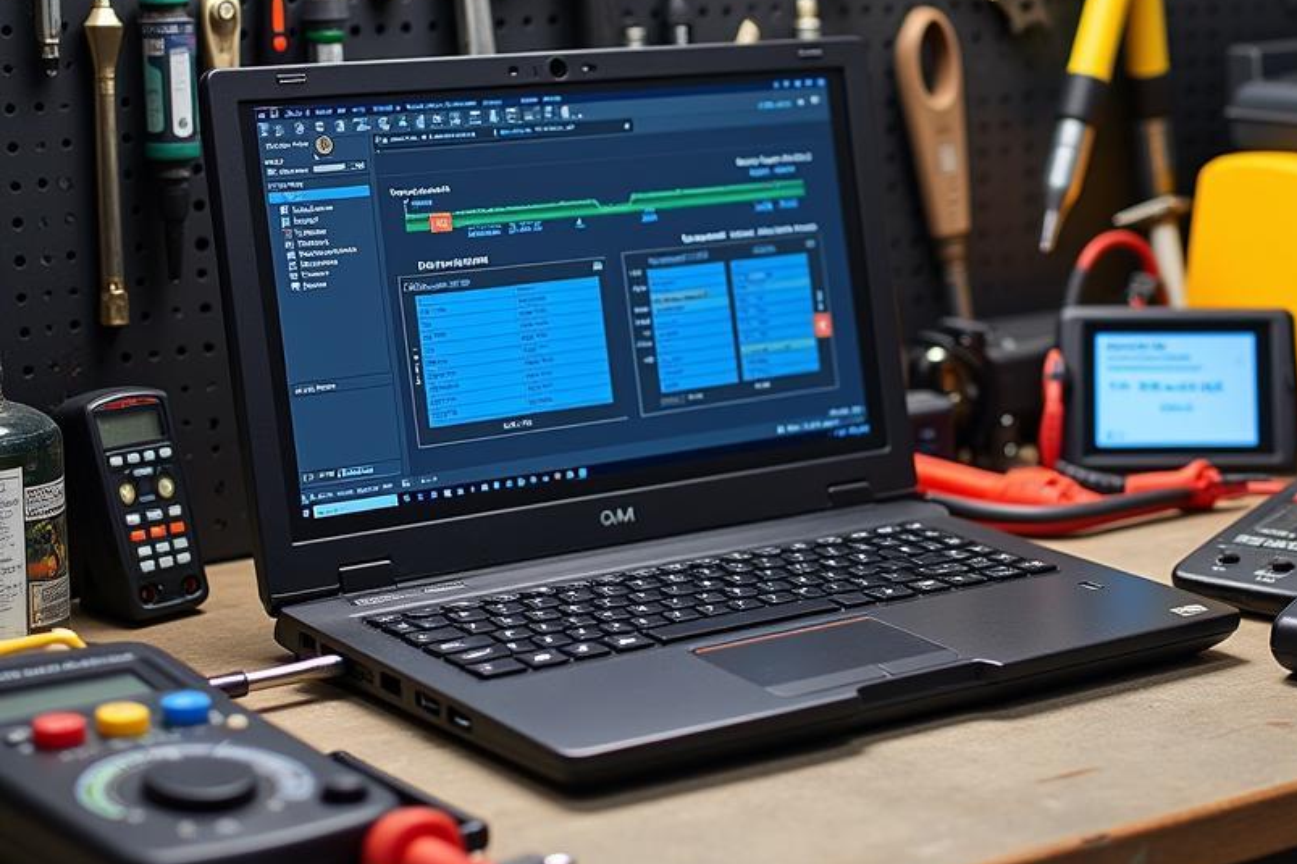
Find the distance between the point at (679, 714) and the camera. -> Maybe 4.3 feet.
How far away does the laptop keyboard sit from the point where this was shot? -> The depth is 4.7 feet.
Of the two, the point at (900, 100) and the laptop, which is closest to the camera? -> The nearer one is the laptop.
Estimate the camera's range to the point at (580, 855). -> The depth is 4.0 feet.
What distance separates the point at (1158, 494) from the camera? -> Somewhere near 5.4 feet.
